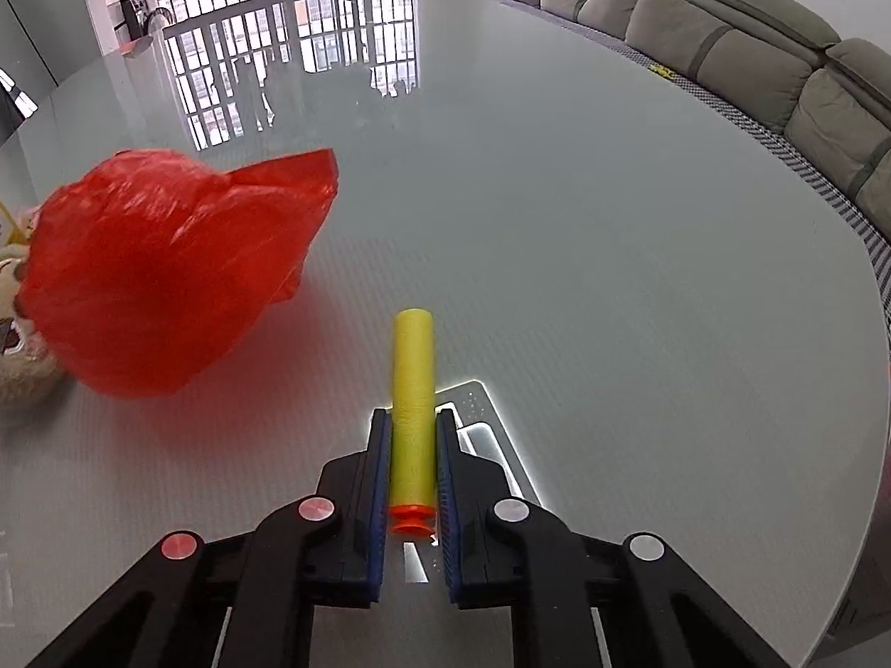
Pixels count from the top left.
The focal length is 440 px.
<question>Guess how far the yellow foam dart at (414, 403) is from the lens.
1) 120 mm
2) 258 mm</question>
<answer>1) 120 mm</answer>
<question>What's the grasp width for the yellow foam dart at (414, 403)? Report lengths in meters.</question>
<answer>0.012 m</answer>
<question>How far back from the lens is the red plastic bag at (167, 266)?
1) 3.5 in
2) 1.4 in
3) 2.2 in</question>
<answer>1) 3.5 in</answer>
